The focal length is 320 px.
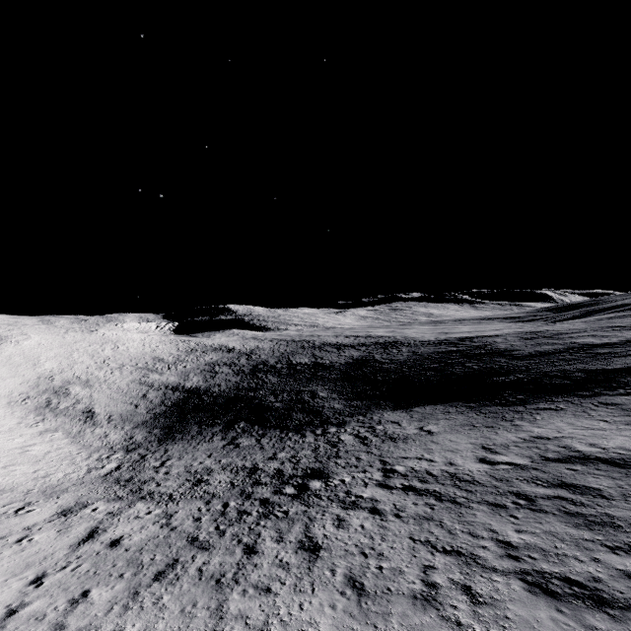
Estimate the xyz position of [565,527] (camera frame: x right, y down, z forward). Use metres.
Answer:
(7.01, 5.96, 8.85)

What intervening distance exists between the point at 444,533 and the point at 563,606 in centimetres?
368

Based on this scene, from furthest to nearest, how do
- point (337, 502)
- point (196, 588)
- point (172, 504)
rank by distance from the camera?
point (172, 504) > point (337, 502) > point (196, 588)

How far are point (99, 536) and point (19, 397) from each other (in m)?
47.4

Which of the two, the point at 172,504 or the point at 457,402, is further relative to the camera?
the point at 457,402

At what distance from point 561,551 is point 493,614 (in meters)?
3.04

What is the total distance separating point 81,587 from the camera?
9750 millimetres

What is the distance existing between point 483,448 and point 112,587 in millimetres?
17043

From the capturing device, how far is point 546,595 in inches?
258

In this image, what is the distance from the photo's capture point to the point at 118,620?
309 inches

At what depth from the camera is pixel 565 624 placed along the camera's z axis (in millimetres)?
5812

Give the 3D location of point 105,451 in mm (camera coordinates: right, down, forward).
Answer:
(-23035, 14905, 34688)

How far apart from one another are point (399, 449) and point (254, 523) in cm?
1064

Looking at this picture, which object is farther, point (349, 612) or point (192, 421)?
point (192, 421)

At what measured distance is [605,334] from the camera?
4244 centimetres

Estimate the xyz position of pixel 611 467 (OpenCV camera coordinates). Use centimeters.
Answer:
(1125, 578, 1198)

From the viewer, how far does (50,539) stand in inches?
555

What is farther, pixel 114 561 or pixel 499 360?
pixel 499 360

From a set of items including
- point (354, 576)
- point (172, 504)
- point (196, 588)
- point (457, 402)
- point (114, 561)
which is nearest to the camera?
point (354, 576)

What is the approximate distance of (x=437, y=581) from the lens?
24.8ft

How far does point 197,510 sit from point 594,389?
27712 mm

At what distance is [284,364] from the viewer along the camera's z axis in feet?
219

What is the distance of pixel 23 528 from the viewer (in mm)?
15844
